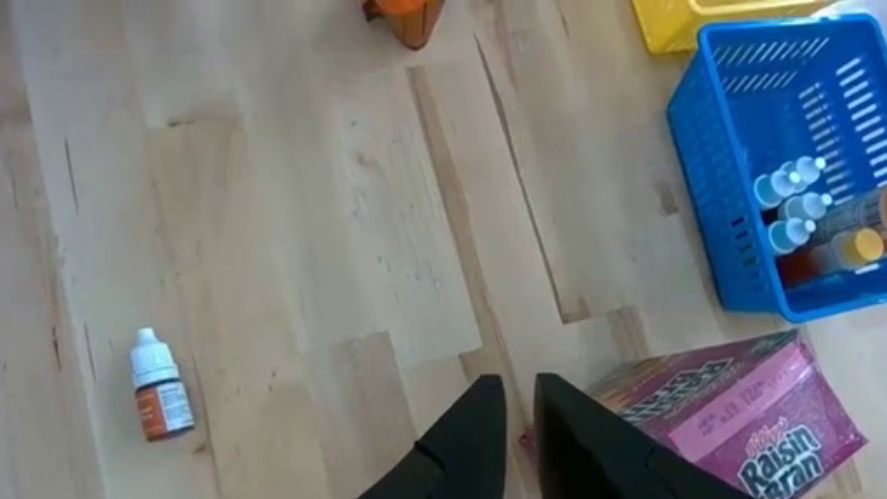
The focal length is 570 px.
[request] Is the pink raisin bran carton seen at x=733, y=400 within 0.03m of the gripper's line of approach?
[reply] no
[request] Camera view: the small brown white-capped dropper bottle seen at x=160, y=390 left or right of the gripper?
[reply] left
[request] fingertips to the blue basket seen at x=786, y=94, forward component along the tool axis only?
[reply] around 0.271m
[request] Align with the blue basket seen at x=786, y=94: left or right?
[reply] right
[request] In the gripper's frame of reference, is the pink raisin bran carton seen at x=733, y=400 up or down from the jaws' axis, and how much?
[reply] 0.030m down
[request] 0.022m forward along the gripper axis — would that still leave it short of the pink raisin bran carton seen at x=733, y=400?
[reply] yes
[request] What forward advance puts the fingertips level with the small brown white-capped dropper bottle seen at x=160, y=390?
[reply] around 0.111m
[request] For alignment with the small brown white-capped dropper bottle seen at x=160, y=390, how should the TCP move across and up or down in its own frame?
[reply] 0.142m left; 0.058m down
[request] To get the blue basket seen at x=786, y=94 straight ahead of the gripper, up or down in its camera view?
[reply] up
